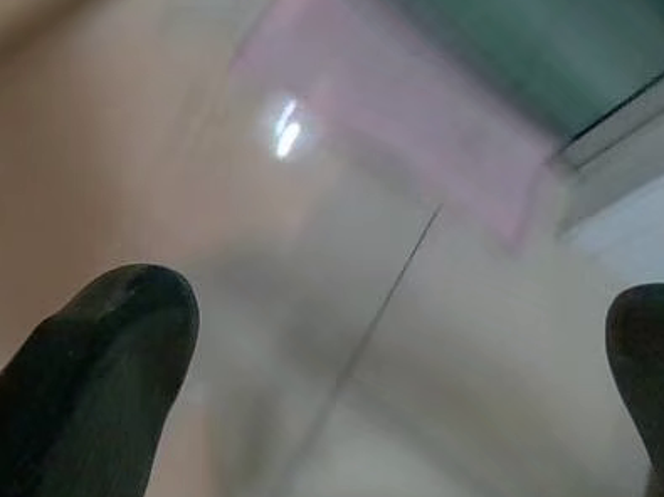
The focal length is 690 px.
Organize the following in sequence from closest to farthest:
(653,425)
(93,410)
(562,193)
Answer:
(93,410)
(653,425)
(562,193)

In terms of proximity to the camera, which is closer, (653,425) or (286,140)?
(653,425)

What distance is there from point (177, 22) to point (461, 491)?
70.5cm

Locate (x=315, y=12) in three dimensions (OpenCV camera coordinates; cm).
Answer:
(-2.5, -35.1, 101.0)

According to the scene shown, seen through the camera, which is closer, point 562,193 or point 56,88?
point 56,88

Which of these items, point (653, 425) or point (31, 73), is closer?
point (653, 425)

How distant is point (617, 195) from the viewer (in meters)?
0.983

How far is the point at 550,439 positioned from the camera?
91.9cm

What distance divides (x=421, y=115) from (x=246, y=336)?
0.447 m

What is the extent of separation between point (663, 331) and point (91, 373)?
69 mm

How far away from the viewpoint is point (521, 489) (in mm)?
877

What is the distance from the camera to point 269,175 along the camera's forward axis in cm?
88.1

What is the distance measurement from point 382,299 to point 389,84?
34.1 cm

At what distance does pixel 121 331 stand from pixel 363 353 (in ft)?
2.592

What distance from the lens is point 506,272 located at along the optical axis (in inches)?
38.74

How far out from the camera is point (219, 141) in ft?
2.852

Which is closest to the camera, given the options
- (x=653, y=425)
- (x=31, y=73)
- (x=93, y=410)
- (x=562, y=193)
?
(x=93, y=410)

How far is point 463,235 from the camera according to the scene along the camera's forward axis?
0.971m

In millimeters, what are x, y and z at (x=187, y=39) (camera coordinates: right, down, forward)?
(-190, -275, 896)

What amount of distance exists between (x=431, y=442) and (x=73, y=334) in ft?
2.712

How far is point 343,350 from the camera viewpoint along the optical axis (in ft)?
2.774

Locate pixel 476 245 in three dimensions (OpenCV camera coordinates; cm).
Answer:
(20.7, -0.3, 97.6)

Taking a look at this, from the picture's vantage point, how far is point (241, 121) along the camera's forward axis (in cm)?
88.8
